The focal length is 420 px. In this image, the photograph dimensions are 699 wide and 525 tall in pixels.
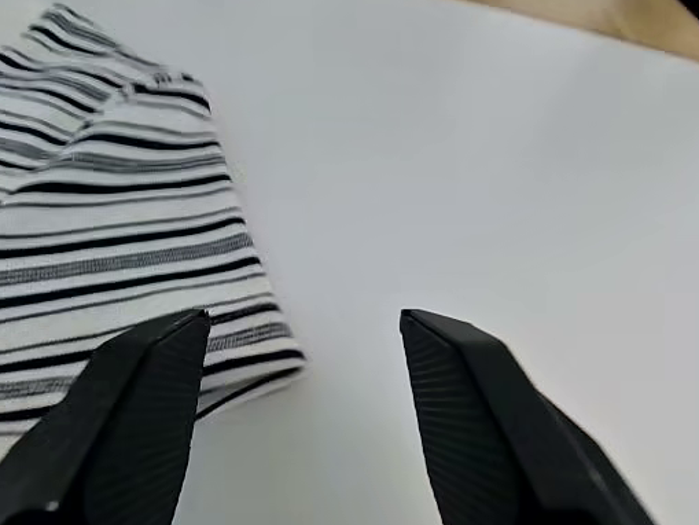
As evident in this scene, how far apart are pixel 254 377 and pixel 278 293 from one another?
2.7 centimetres

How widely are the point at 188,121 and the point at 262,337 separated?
97mm

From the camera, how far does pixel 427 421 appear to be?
8.6 centimetres

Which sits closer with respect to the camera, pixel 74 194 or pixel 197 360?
pixel 197 360

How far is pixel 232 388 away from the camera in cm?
10.1

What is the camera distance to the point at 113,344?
7.0cm

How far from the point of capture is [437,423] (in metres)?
0.078

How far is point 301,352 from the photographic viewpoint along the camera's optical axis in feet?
0.363

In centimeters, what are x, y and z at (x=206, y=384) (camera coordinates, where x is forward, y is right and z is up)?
(10.0, -3.6, -3.0)

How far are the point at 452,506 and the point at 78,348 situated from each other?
3.61 inches

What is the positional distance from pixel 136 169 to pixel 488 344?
126 mm

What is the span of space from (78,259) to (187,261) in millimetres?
30

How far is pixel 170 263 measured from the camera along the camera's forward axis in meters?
0.120

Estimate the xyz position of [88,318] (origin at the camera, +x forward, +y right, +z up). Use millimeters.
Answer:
(103, -68, -14)

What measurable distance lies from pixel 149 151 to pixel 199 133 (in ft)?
0.069

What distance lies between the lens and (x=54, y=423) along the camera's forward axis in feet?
0.172

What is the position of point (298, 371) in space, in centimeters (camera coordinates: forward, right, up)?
(10.8, -1.3, -2.9)

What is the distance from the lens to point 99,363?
0.065m

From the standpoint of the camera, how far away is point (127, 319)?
106 millimetres
